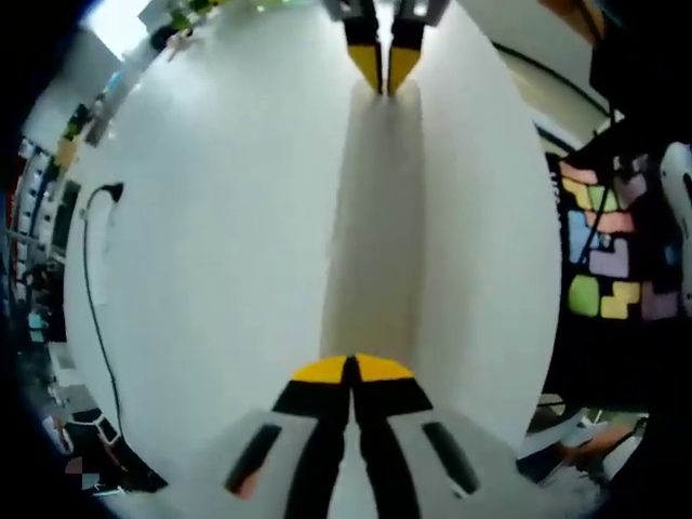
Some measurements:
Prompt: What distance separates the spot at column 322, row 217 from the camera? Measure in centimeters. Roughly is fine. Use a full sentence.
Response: From where the picture was taken, the spot at column 322, row 217 is about 16 cm away.

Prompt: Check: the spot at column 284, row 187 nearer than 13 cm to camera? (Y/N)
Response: N

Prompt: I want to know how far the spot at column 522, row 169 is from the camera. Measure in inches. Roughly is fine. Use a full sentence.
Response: Looking through the camera, the spot at column 522, row 169 is about 6 in away.

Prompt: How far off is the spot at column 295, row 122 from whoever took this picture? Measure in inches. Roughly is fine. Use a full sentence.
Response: From where the picture was taken, the spot at column 295, row 122 is about 7 in away.

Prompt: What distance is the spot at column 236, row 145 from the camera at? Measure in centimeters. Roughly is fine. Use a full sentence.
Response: Seen from the camera, the spot at column 236, row 145 lies at a depth of 18 cm.

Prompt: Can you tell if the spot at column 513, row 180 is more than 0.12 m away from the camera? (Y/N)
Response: Y

